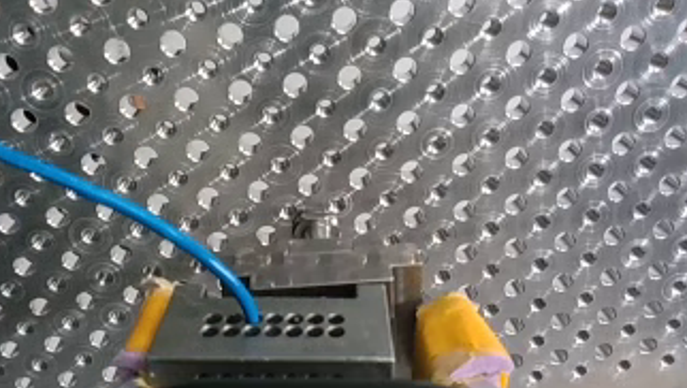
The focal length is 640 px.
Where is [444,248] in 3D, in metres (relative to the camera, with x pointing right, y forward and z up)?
(0.042, 0.272, -0.023)

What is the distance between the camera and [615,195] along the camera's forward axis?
10.55 inches

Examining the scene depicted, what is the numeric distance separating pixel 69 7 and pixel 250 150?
8.1cm

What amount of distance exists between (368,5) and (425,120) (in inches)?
1.90

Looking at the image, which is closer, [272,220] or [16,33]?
[16,33]

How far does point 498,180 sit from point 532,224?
2.6 cm

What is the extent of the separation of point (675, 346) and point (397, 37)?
0.634 feet

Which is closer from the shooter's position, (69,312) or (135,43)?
(135,43)

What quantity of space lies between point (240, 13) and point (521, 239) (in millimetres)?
145

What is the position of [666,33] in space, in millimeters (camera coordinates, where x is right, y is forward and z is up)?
(116, 243, 58)

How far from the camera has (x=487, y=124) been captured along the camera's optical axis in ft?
0.820

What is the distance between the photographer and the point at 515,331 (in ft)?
0.967

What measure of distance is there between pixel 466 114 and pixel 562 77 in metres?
0.036

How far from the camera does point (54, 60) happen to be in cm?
22.8

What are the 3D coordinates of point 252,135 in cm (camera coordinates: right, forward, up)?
(-3.5, 24.6, 2.3)

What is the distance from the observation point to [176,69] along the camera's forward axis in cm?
23.2

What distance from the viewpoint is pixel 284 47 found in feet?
0.763

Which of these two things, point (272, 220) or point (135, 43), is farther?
point (272, 220)

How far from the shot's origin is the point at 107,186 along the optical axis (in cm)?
25.1

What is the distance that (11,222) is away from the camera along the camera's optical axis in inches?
9.88

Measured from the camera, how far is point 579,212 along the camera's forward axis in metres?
0.269
